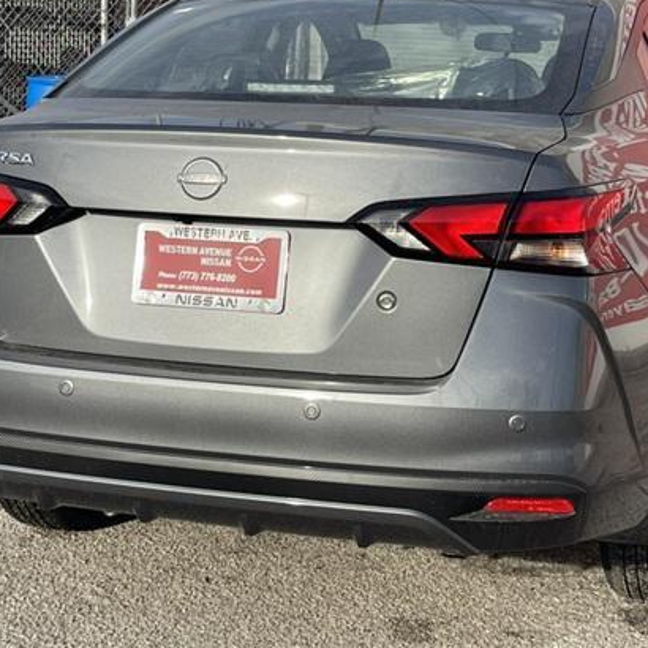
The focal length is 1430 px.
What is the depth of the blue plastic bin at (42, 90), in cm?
955.5
